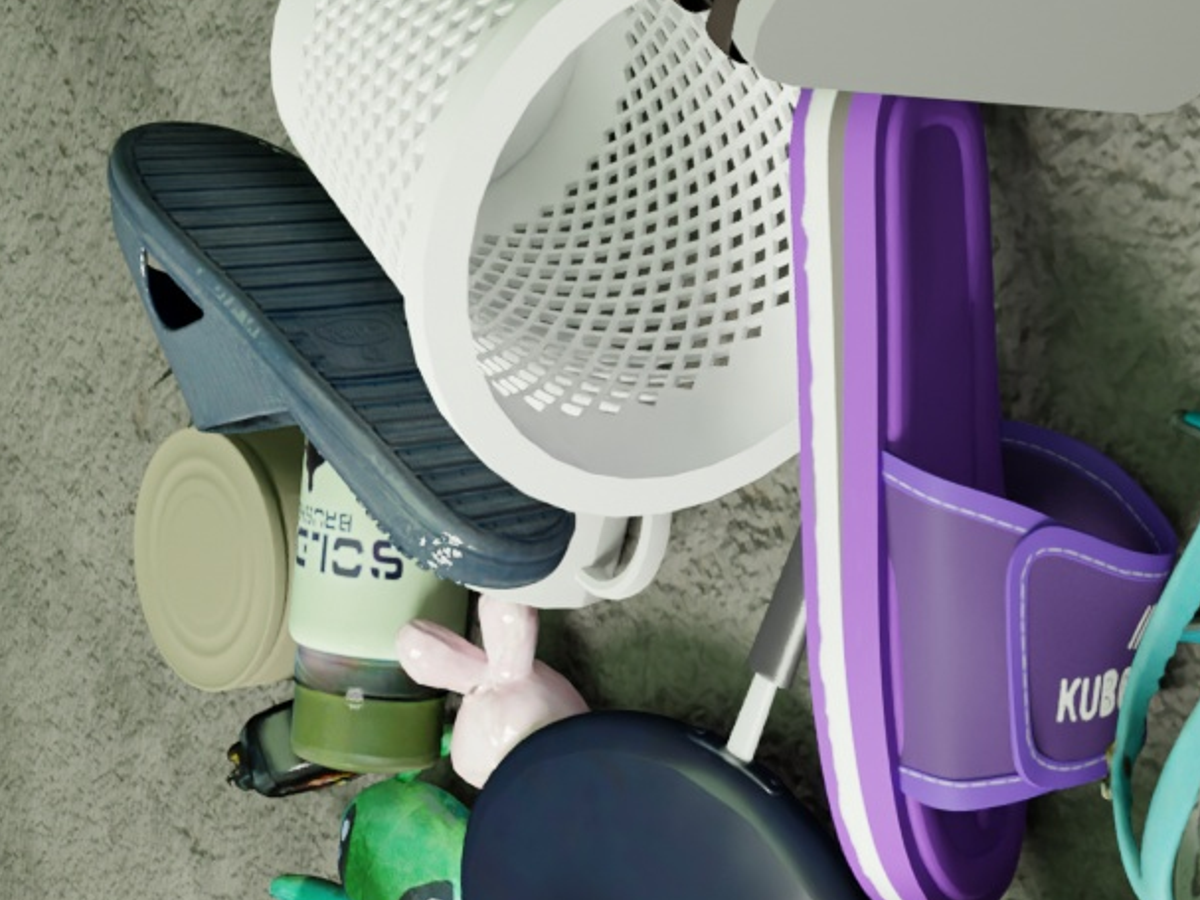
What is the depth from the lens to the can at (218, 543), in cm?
86.1
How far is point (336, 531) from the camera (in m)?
0.73
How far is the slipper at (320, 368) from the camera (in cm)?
68.0
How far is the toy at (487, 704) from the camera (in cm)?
74.4
